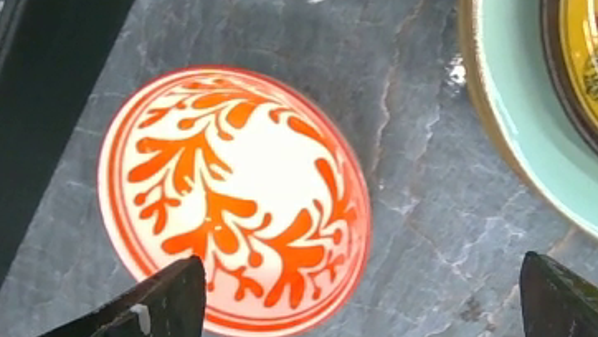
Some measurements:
I need to line up with the bowl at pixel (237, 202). How far sideways? Reply in plain English.
0.060 m to the left to line up with the bowl.
Is the bowl beyond where the jaws end up after a 0.045 m advance along their pointing direction?
Yes.
